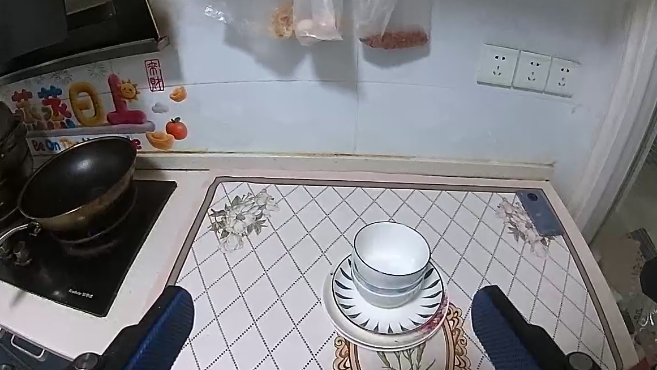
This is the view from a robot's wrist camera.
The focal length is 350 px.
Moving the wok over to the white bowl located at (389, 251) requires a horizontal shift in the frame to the right.
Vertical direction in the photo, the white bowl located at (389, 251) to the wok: up.
